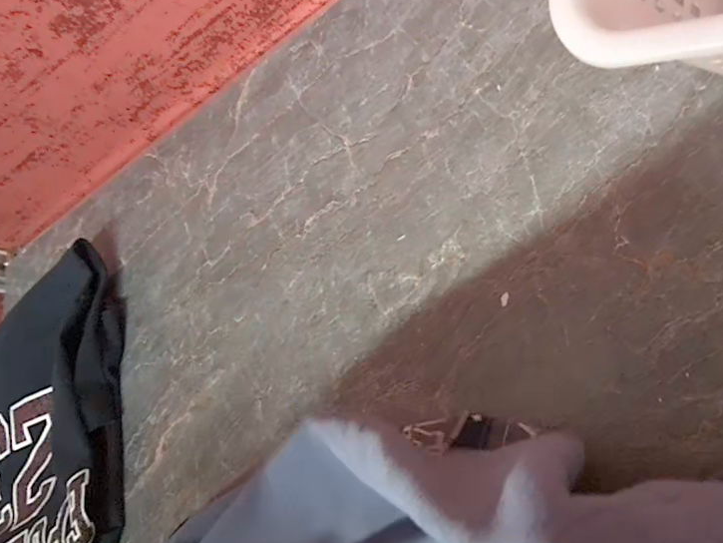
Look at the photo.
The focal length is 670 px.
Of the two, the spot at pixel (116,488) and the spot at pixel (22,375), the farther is the spot at pixel (22,375).
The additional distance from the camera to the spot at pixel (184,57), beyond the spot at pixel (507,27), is 24 centimeters.
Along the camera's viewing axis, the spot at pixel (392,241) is 47 centimeters out.
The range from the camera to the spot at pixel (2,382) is 78 centimeters.
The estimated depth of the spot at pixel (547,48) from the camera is 40 centimeters.
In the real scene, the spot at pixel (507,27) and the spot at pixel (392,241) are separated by 15 centimeters, point to point.
